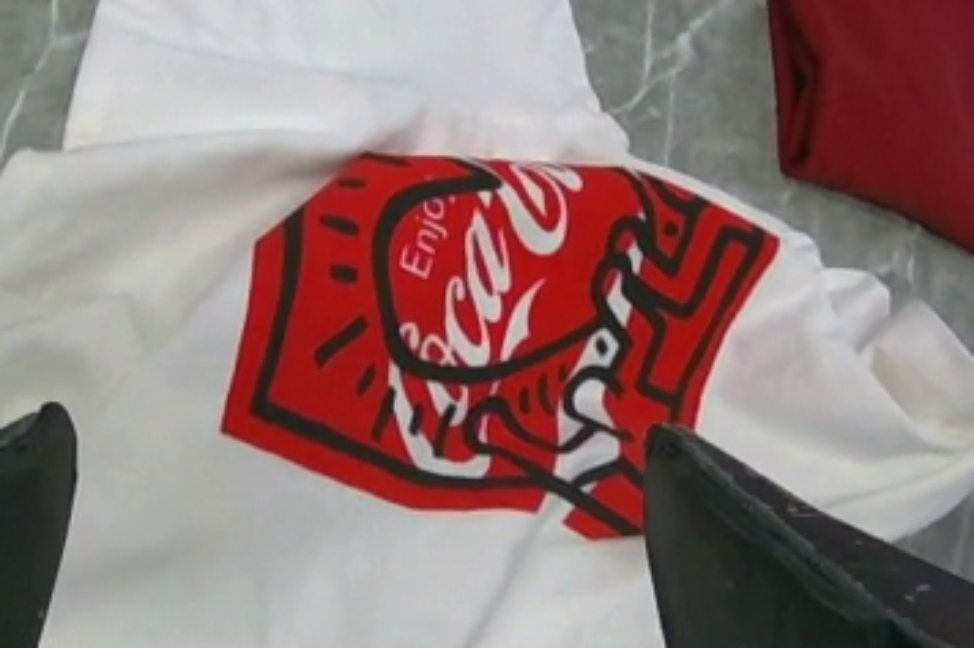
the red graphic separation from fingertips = 10.8 inches
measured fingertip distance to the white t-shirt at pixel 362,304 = 9.0 inches
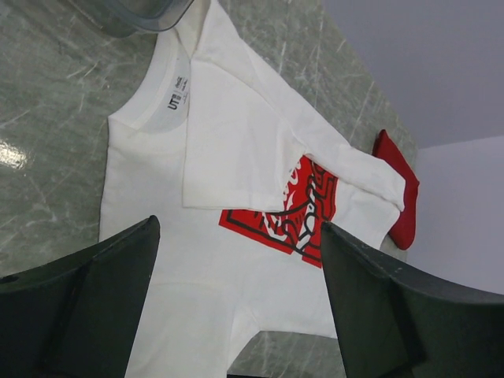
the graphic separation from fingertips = 14.9 inches
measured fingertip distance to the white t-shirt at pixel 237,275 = 11.9 inches
